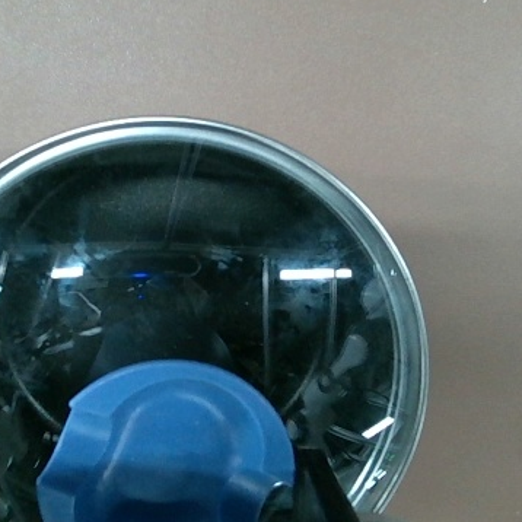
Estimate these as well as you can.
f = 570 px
<question>Determine how far the end effector tips are from the blue knob.
Options: 3.5 cm | 7.3 cm</question>
<answer>3.5 cm</answer>
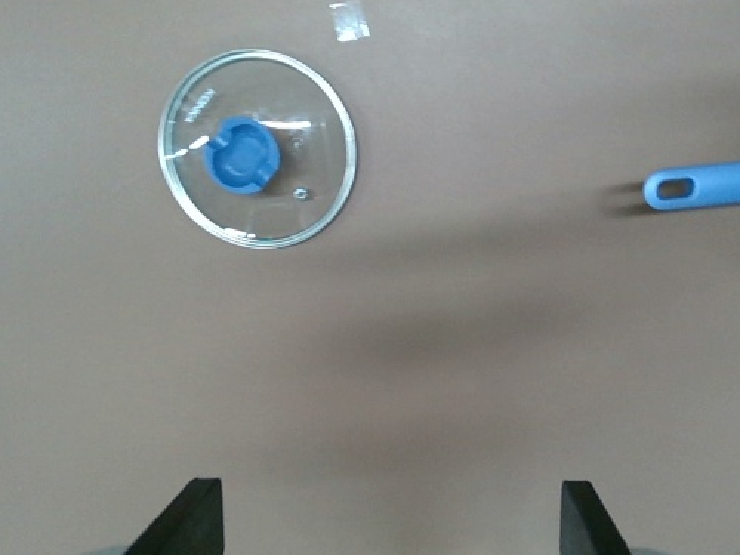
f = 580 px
<question>Determine how far the end effector tips are from the knob.
Options: 76.7 cm | 36.5 cm</question>
<answer>36.5 cm</answer>
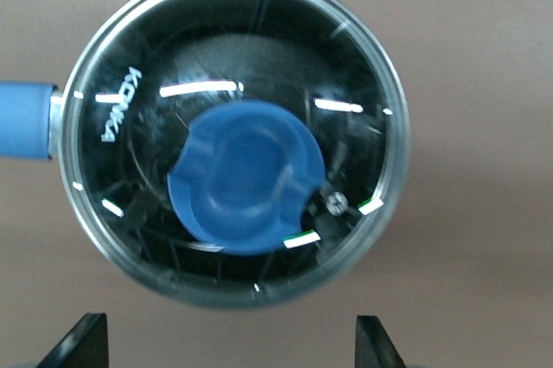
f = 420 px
<question>Determine how far the end effector tips are from the lid at pixel (236, 51).
Options: 21.8 cm | 11.6 cm | 6.1 cm</question>
<answer>11.6 cm</answer>
